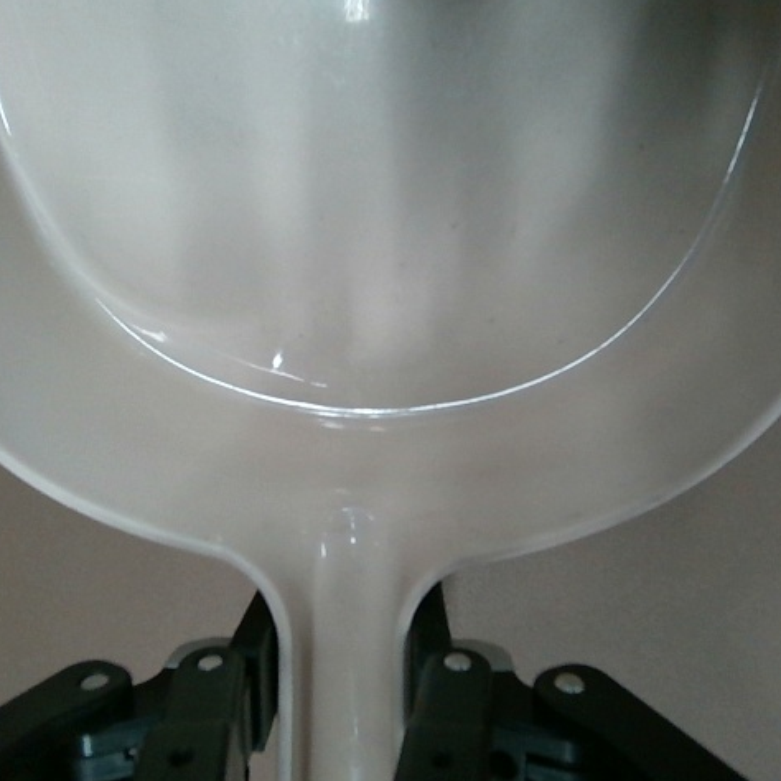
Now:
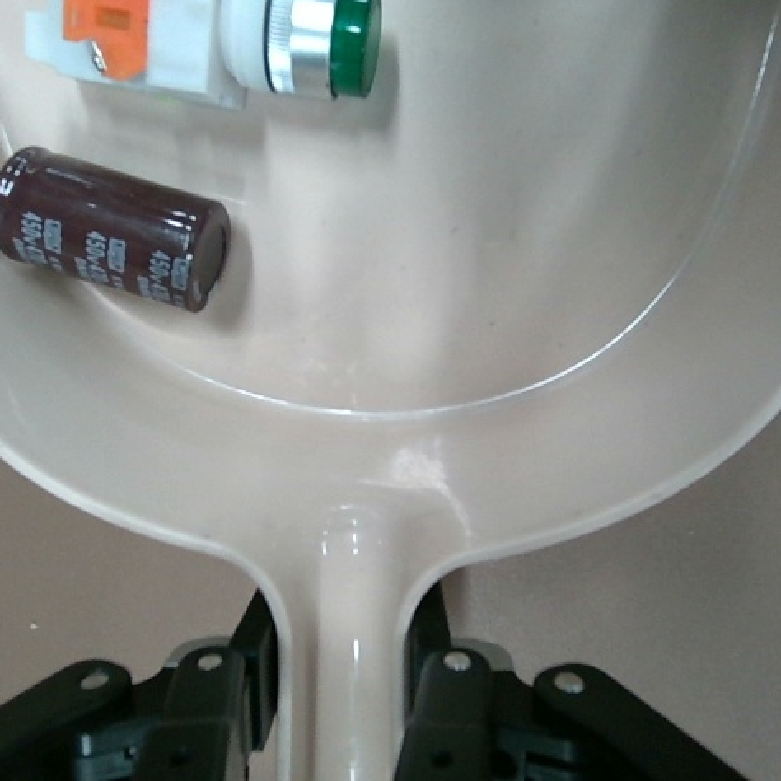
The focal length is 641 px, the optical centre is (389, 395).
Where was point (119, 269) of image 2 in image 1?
moved
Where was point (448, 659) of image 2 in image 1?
on the gripper
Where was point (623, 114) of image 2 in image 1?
[512, 43]
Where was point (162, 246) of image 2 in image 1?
moved
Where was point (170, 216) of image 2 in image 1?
moved
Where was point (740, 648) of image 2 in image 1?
[631, 584]
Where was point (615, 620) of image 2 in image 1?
[513, 562]
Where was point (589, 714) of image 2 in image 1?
on the gripper
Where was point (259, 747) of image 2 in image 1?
on the gripper
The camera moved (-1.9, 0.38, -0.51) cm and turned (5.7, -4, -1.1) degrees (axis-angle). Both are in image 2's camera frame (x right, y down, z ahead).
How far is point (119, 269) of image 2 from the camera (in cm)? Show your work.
Match in image 1: it moved, so can't triangulate
Depth ≈ 16.5 cm
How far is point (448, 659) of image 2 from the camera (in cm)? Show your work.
Match in image 1: it moves with the camera, so can't triangulate
Depth ≈ 11.8 cm
